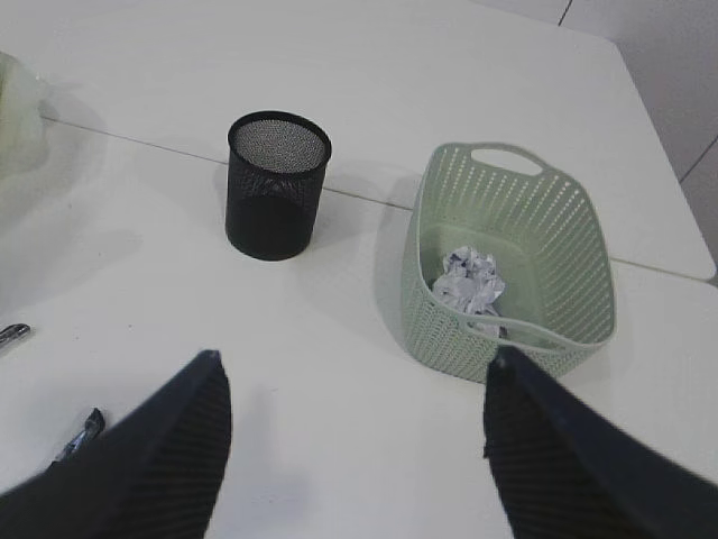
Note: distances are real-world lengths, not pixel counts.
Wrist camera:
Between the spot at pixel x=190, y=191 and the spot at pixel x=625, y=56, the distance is 0.871 meters.
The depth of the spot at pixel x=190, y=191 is 0.523 meters.
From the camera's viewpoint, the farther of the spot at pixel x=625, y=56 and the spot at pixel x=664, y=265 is the spot at pixel x=625, y=56.
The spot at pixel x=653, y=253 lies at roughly 0.599 meters from the camera.
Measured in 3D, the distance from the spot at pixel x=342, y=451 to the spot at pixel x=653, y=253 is 0.416 meters.
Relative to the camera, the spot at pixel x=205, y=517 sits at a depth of 0.101 meters.
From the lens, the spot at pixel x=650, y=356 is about 0.494 meters away.
